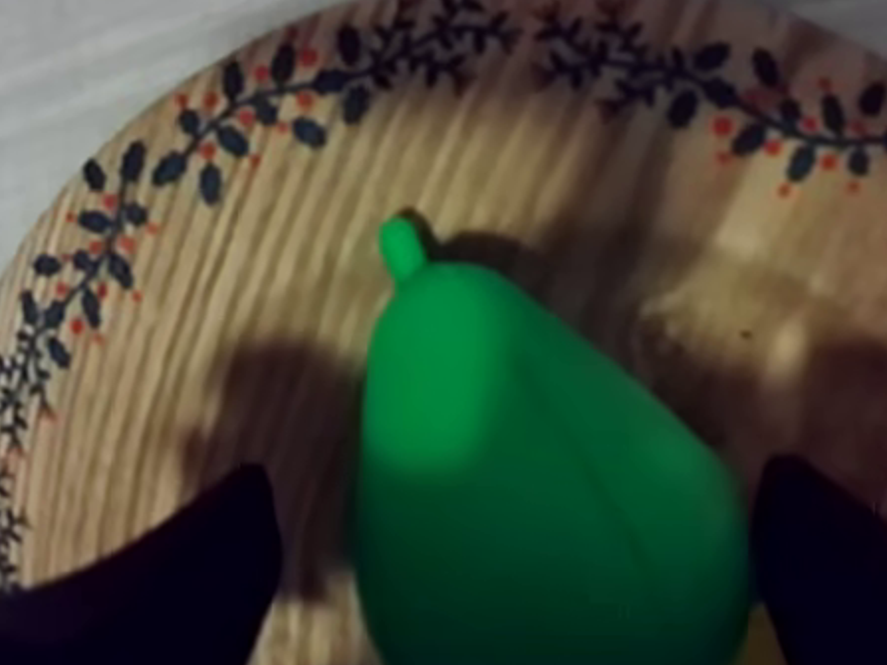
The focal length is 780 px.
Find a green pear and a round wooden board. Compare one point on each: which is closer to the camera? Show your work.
Green pear: at (534, 485), depth ≈ 9.6 cm
Round wooden board: at (157, 235), depth ≈ 13.9 cm
Comparison: 9.6 < 13.9
Closer to the camera: green pear
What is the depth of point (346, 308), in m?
0.142
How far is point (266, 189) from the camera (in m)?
0.139
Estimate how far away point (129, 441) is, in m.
0.142
